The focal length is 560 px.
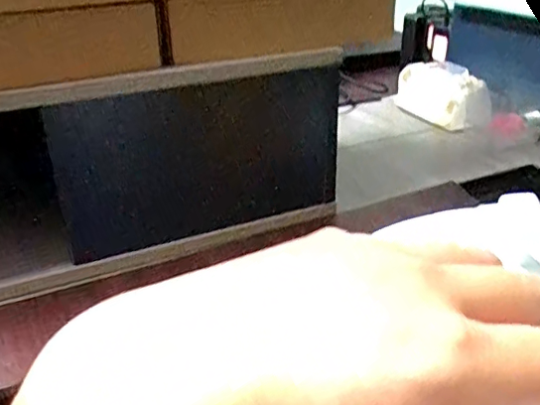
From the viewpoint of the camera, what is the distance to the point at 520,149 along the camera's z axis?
89.7 centimetres

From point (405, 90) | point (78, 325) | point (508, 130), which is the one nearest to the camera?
point (78, 325)

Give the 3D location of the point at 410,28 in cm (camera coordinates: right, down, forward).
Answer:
(30.2, -37.4, 121.3)

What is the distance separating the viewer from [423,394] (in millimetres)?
122

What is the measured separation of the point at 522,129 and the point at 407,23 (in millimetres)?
446

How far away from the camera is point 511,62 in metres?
0.920

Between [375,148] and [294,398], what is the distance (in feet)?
2.687

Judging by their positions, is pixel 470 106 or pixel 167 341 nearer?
pixel 167 341

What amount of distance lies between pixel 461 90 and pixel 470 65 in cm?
8.7

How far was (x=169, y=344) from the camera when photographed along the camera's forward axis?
17.9 cm

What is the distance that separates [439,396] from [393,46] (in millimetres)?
1285

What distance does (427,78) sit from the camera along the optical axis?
996 millimetres

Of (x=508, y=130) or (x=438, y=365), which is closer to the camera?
(x=438, y=365)

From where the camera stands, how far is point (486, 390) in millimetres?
124

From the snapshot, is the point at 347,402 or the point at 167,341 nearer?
the point at 347,402

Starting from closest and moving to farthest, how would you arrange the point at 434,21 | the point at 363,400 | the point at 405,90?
the point at 363,400 < the point at 405,90 < the point at 434,21

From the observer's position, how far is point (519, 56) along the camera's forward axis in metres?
0.911

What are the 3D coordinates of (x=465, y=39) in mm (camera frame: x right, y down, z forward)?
(339, -283, 979)

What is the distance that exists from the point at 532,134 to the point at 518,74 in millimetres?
102

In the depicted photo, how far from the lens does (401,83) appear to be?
3.318 ft

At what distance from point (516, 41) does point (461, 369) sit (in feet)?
3.020

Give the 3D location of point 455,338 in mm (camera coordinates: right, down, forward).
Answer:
(41, 30, 126)

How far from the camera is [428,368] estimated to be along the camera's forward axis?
0.122 metres
